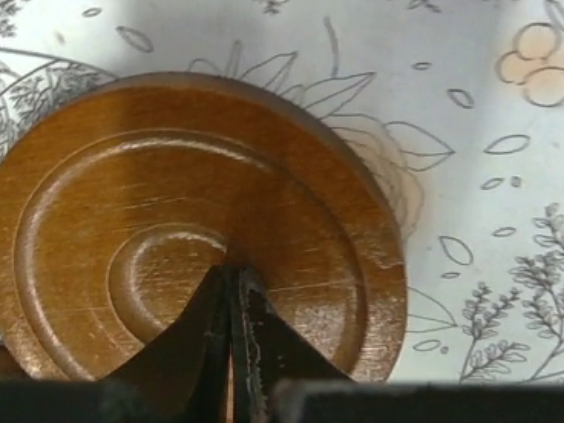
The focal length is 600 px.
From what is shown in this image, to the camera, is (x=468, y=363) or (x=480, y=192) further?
(x=468, y=363)

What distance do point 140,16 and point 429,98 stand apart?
65mm

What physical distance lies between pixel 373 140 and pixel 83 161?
0.217 ft

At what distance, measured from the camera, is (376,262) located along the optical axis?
139mm

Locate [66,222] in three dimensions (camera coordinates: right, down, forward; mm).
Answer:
(-53, 3, 144)

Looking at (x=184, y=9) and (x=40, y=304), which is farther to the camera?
(x=40, y=304)

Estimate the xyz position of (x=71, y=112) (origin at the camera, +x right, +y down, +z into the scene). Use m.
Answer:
(-0.047, -0.022, 0.130)

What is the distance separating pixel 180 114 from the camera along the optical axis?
0.422 ft

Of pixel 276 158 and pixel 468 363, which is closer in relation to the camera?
pixel 276 158

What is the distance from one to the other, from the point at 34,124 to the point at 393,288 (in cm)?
9.0

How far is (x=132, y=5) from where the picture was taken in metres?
0.128

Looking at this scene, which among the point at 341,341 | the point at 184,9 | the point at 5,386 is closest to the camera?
the point at 5,386

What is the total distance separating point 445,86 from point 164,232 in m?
0.071

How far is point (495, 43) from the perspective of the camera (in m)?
0.125

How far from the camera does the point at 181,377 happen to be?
78 mm

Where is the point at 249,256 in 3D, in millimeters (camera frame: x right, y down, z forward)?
(-8, 11, 144)

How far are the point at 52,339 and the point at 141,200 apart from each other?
5.2 cm

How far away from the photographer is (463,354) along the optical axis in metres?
0.158

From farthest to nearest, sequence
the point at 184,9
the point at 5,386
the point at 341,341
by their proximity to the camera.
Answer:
1. the point at 341,341
2. the point at 184,9
3. the point at 5,386

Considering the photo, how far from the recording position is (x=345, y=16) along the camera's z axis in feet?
0.411

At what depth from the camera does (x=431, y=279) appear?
0.149 m

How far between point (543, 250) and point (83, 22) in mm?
117

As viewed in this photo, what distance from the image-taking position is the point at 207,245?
0.144 meters
